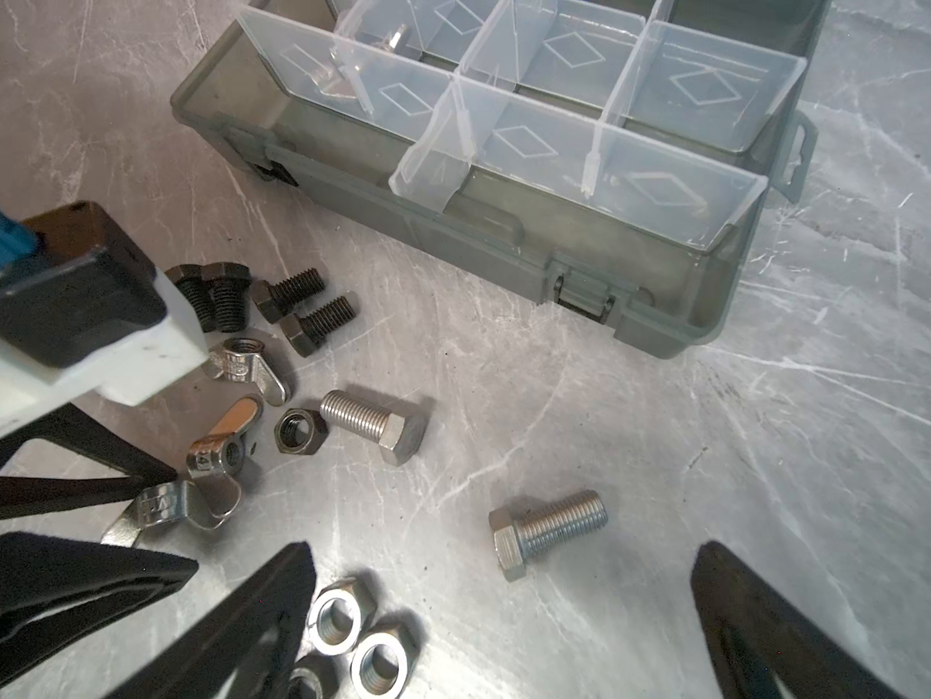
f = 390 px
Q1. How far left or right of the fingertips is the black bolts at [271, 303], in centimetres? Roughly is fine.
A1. 12 cm to the left.

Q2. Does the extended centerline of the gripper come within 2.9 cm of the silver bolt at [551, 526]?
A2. No.

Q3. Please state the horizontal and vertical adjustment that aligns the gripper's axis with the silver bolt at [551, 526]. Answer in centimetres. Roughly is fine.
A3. 2 cm to the right; 5 cm down.

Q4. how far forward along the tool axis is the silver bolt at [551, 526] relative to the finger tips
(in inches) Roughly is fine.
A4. 2 in.

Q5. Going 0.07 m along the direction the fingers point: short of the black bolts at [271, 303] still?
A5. Yes.

